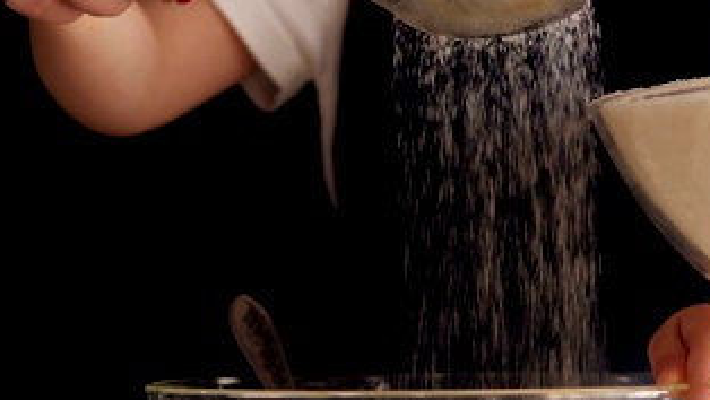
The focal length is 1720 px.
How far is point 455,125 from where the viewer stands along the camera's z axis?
3.42 ft

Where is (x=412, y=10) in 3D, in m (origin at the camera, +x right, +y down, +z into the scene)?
(0.03, -0.10, 0.92)

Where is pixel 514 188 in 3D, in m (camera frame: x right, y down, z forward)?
(0.10, -0.01, 1.04)

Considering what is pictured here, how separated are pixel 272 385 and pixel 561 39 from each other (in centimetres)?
28

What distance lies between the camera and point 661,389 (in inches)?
26.6

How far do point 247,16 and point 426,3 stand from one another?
287 mm

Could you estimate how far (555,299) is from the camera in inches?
41.4

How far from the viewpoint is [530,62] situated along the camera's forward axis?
1.01 metres

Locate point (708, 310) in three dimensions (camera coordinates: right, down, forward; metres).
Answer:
(0.18, 0.06, 0.89)

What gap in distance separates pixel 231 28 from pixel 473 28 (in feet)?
0.94

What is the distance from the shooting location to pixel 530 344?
1043 mm

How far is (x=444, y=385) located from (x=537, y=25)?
0.74 ft

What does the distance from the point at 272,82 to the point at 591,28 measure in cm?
28

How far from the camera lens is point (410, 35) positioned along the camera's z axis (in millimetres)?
1047

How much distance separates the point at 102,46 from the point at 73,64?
0.08 ft

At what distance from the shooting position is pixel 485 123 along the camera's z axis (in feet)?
3.39

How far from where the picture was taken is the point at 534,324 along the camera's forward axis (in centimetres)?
105

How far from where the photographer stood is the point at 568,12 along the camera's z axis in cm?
96
